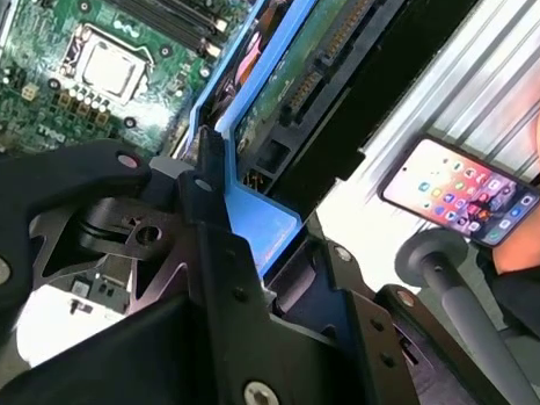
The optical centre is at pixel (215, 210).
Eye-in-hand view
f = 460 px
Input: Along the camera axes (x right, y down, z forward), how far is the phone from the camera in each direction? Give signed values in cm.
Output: (22.6, -2.7, 46.3)
